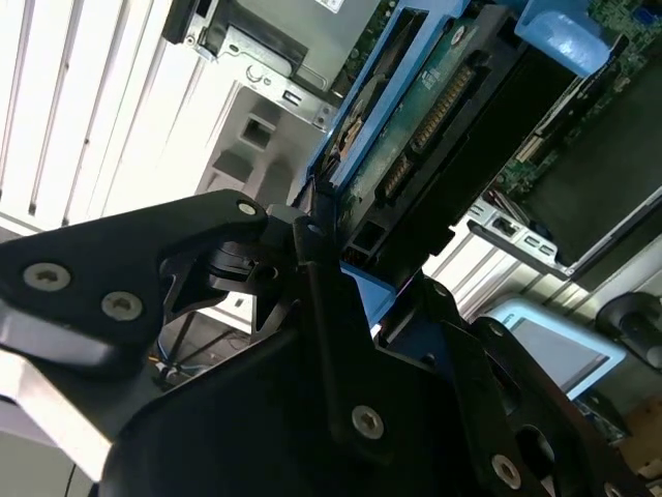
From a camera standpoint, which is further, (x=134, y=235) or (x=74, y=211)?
(x=74, y=211)

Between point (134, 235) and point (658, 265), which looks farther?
point (658, 265)

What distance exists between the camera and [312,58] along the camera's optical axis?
25.6cm

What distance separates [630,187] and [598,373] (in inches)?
15.09

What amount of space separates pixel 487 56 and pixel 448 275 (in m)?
0.46

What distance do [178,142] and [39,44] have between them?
0.16 m

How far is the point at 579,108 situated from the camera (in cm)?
39.7

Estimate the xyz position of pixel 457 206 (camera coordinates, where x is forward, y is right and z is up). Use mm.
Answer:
(117, 37, 11)

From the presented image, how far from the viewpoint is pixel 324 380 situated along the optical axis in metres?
0.07

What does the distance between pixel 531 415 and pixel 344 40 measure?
0.757 feet

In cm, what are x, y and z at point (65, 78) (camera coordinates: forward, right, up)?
(41.9, -27.2, 17.4)

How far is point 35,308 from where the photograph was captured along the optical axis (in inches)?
2.38

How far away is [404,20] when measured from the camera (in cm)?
16.6

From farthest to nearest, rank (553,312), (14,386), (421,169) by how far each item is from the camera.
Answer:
(553,312), (421,169), (14,386)

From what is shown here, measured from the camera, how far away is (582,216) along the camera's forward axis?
0.34 m

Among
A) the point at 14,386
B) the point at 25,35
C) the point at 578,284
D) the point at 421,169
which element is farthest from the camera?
the point at 25,35

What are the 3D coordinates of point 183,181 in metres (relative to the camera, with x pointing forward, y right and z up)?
(0.476, -0.169, 0.075)

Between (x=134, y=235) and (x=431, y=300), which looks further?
(x=431, y=300)

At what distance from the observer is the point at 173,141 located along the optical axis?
45.1cm

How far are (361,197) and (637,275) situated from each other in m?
0.56

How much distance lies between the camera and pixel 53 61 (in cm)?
41.0

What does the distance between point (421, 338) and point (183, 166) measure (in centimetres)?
42.1

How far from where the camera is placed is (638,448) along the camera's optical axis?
183.6 centimetres
